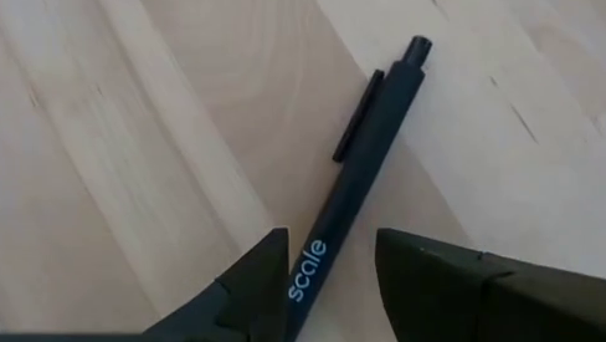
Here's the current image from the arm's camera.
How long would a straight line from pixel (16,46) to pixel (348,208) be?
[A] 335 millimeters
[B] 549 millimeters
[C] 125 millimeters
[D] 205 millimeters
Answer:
[C]
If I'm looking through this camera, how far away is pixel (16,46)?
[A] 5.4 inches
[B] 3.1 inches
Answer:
[A]
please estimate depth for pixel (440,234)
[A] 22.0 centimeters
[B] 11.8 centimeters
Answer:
[B]
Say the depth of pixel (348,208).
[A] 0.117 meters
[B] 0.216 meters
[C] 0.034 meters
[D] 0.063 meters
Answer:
[A]
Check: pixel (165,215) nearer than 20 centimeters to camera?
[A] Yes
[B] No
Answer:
[A]
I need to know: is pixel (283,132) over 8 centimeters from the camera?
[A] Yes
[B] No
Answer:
[A]
